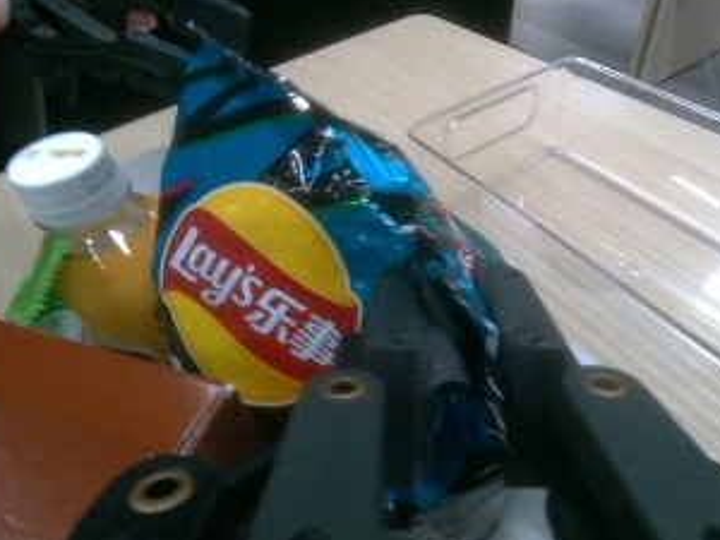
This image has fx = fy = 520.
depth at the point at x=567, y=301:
31.2 cm
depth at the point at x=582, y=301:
31.1 cm
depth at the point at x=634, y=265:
32.6 cm
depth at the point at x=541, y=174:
40.0 cm
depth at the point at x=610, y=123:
43.5 cm
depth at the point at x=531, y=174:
40.1 cm
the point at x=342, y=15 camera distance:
141.0 cm
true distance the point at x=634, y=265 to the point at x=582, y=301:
5.0 cm
